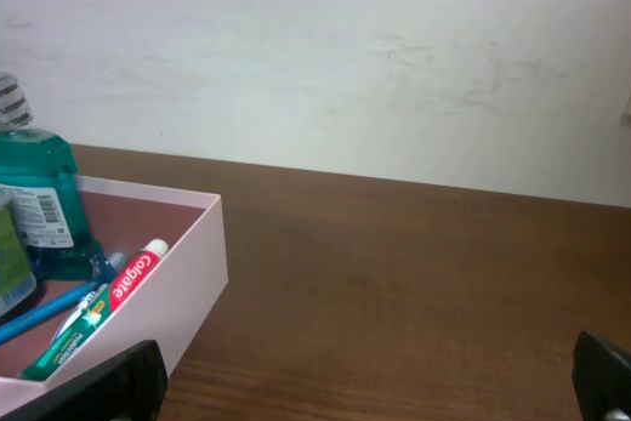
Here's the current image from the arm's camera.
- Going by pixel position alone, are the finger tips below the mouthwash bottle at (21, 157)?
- yes
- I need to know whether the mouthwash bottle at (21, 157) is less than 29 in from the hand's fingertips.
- yes
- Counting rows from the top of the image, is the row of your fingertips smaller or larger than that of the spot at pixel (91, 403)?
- smaller
